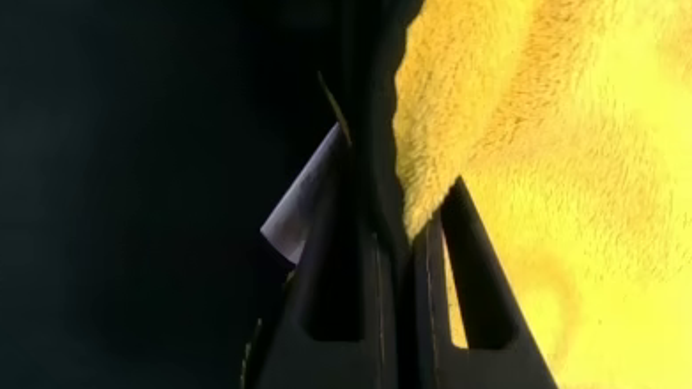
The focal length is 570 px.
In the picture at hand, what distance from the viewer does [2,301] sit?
0.117 m

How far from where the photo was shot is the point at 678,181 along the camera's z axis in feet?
0.567

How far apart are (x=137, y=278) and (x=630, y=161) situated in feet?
0.449

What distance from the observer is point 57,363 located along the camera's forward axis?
0.120 m

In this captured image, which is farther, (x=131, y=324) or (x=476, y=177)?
(x=476, y=177)

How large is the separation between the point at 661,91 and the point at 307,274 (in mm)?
134

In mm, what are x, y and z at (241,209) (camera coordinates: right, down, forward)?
(-25, 4, 139)

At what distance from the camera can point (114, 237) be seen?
0.126 metres

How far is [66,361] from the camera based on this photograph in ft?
0.398

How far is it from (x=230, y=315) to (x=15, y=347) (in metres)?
0.046

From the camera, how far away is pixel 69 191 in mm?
123

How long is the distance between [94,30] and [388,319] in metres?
0.093

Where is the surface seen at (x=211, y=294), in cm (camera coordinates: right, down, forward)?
(-3.2, 2.4, 13.5)

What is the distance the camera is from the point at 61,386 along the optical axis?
12.1 cm

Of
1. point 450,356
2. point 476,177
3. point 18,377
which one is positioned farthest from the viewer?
point 476,177

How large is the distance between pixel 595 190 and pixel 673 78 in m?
0.045

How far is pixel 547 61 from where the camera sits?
149 mm

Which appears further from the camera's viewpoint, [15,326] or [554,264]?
[554,264]

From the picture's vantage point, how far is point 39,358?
11.9 centimetres

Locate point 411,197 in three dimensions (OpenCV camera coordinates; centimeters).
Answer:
(1.1, 0.0, 10.1)

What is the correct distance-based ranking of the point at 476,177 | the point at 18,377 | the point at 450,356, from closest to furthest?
the point at 450,356 < the point at 18,377 < the point at 476,177

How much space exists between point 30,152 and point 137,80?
0.028 meters

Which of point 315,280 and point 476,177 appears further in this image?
point 476,177
